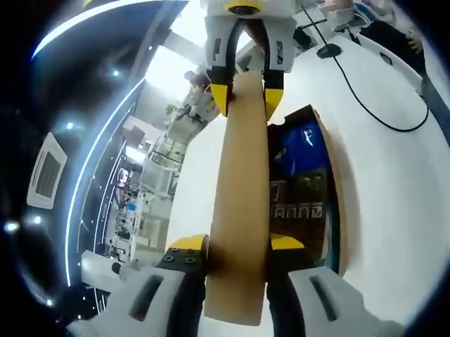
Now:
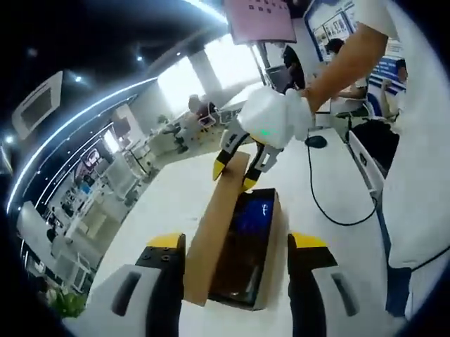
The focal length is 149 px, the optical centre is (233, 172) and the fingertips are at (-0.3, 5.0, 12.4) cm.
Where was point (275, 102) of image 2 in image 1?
out of view
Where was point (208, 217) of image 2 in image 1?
[230, 165]
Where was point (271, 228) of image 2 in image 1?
[330, 156]
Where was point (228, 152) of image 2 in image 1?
[221, 66]
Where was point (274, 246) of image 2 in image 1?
[340, 182]
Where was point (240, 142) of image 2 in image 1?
[229, 43]
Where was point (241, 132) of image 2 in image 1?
[223, 29]
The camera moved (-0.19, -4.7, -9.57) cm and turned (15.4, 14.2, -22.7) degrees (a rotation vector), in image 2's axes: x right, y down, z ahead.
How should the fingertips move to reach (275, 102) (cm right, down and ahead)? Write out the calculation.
Same point in image 1: out of view, so can't triangulate
Depth by eye ~ 16.4 cm
Right of the camera ~ 5.2 cm
Down from the camera ~ -8.5 cm
From the fingertips = (right, down, depth) - fingertips = (5.2, -8.5, 16.4) - (-0.3, 5.0, 12.4) = (5.5, -13.5, 4.0) cm
If I closed now, would that point be between the fingertips? no
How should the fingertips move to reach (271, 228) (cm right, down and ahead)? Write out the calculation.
Same point in image 1: (330, 156)
Lens distortion: too large to triangulate
Depth by eye ~ 29.6 cm
Right of the camera ~ 8.2 cm
Down from the camera ~ 12.1 cm
From the fingertips = (right, down, depth) - fingertips = (8.2, 12.1, 29.6) - (-0.3, 5.0, 12.4) = (8.5, 7.1, 17.2) cm
If I closed now, would that point be between the fingertips? no
